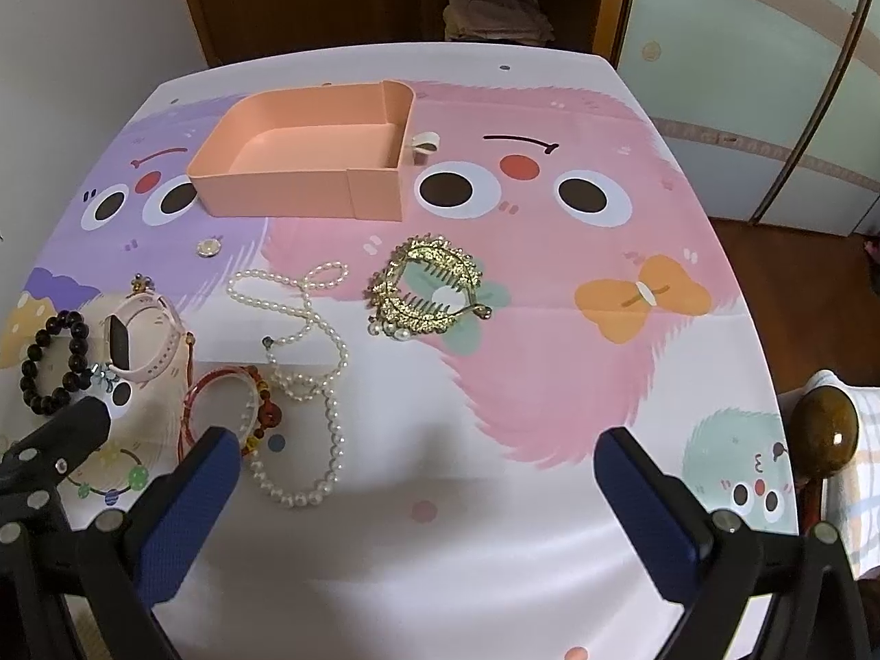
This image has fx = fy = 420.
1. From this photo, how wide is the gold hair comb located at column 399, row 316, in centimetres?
8 centimetres.
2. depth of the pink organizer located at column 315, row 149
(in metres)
0.35 metres.
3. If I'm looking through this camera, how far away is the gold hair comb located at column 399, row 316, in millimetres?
255 millimetres.
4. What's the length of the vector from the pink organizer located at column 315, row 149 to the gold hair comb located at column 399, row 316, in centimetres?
20 centimetres.
